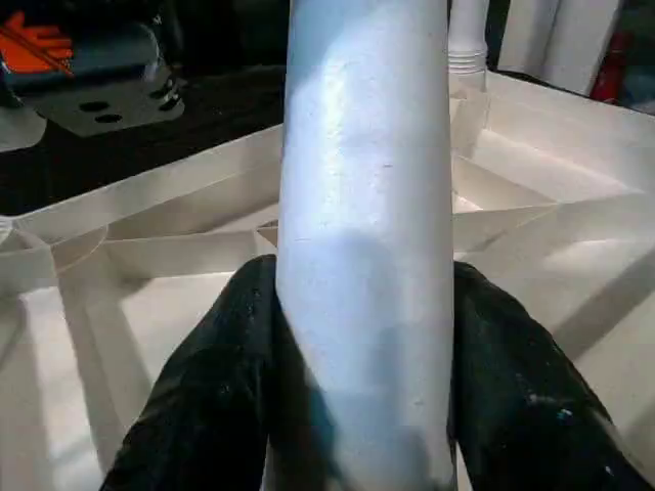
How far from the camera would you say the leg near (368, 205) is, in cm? 8.2 centimeters
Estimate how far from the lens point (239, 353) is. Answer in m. 0.069 meters
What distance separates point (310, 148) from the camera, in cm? 8.8 centimeters
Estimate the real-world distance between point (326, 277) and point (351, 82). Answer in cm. 4.2 centimeters
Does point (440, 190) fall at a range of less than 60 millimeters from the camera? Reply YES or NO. NO
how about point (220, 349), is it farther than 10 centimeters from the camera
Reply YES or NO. NO
